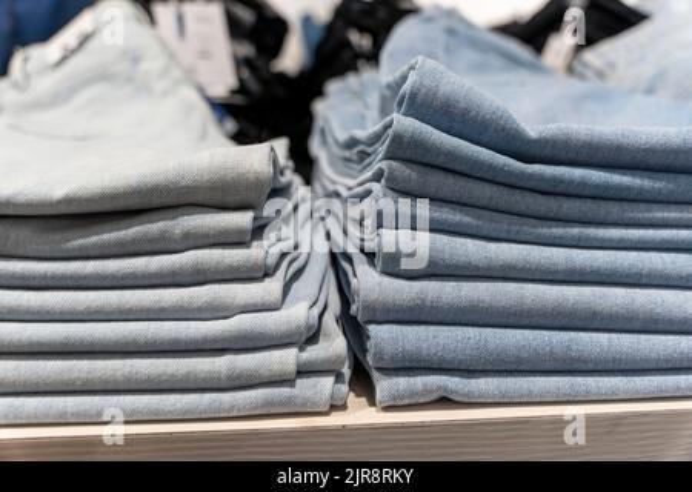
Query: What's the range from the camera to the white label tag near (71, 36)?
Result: 63.2 cm
